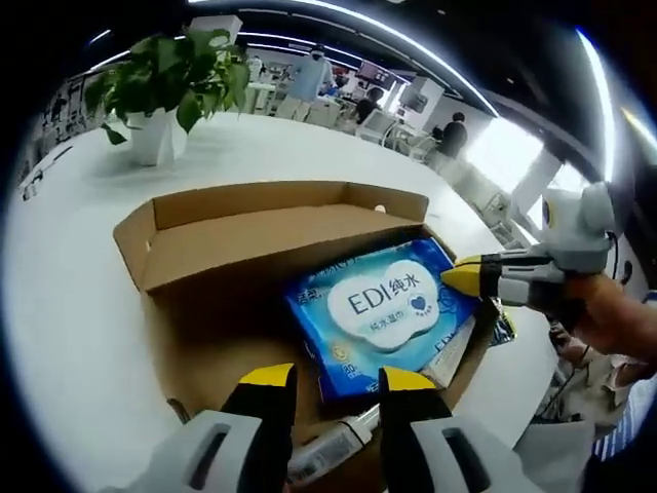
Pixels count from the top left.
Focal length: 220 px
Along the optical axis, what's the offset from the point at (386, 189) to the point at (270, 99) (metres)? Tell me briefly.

1.731 m more distance.

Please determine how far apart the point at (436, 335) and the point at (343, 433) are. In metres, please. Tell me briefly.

Around 0.113 m.

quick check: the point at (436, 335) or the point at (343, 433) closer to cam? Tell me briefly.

Going with the point at (343, 433).

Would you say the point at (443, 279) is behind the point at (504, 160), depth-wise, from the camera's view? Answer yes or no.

no

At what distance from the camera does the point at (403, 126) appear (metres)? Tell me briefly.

Estimated at 2.697 m.

